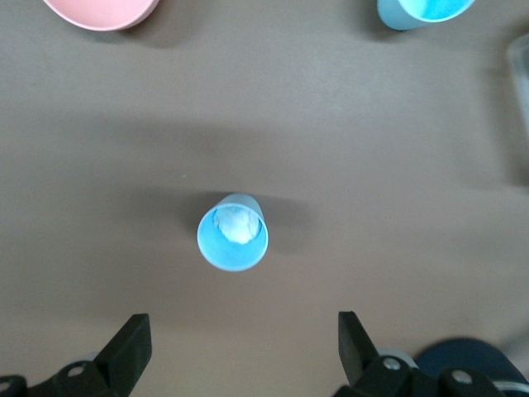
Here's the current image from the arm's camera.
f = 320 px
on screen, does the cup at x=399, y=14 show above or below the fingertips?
above
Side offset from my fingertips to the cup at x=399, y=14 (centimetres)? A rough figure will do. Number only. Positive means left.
-14
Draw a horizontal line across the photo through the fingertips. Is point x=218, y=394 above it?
no
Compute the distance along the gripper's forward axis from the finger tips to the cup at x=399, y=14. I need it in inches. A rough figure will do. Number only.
6
